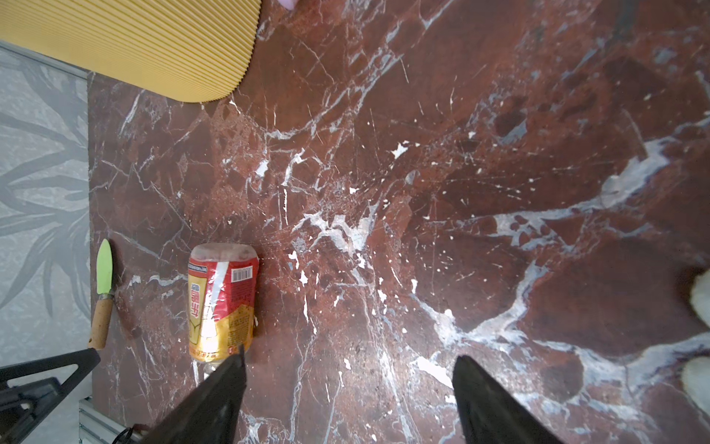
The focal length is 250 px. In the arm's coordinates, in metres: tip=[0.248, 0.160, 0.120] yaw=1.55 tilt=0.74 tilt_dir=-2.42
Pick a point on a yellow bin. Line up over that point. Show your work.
Yellow bin: at (173, 47)
Where the gripper would land: (421, 302)
Error right in the image ≈ -0.202 m
Error up in the image ≈ 0.214 m
Image right, in the arm's axes = (cos(yaw), sin(yaw)) = (cos(1.55), sin(1.55)) = (0.021, 1.000)
Image up, in the arm's axes = (-sin(yaw), cos(yaw)) = (-1.000, 0.021)
Move = error right × image right + error up × image up = -0.202 × (0.021, 1.000) + 0.214 × (-1.000, 0.021) = (-0.218, -0.198) m
Target = tip + move = (0.248, 0.160) + (-0.218, -0.198) = (0.030, -0.038) m
Length of the move = √((-0.218)² + (-0.198)²) = 0.294 m
Lined up before the move (within 0.02 m)? 0.294 ≥ 0.02, so no
